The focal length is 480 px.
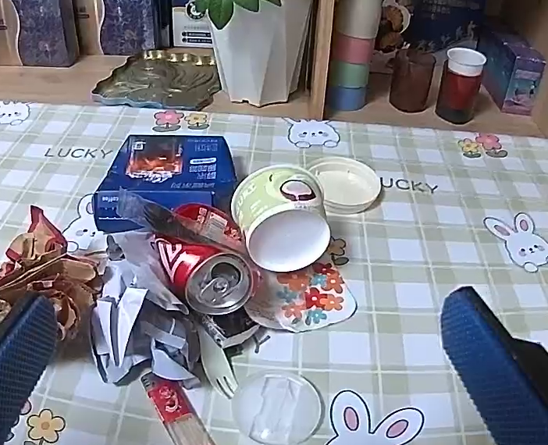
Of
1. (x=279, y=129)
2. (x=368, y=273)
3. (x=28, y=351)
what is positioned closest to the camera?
(x=28, y=351)

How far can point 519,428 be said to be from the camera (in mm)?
77

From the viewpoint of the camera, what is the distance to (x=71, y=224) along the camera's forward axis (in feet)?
1.60

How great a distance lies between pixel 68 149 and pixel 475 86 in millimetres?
627

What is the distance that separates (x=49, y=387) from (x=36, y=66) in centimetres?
74.4

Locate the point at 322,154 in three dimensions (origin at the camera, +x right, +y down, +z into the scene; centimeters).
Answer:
(6.4, -8.8, 61.8)

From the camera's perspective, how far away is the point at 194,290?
0.35 m

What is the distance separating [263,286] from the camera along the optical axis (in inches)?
17.37

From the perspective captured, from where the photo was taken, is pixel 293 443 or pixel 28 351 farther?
pixel 293 443

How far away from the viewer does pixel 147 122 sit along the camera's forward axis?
65.3cm

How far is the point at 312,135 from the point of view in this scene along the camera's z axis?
64.9 cm

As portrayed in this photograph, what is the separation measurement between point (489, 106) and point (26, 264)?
2.604 ft

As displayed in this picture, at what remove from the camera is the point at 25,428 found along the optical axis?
12.37 inches

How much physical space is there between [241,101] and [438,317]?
19.14 inches

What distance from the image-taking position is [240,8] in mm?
626

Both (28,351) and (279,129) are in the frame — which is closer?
(28,351)

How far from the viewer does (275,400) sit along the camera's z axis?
0.36m

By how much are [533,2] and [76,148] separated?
835 mm

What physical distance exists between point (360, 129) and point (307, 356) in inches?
14.91

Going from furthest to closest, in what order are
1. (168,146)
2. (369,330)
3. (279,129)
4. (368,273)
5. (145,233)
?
(279,129)
(168,146)
(368,273)
(369,330)
(145,233)

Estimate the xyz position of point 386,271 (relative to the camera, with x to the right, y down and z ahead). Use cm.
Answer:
(11.1, 5.0, 46.9)

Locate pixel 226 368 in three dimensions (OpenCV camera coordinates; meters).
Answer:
(-0.037, 0.118, 0.374)

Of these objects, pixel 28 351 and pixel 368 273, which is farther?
pixel 368 273
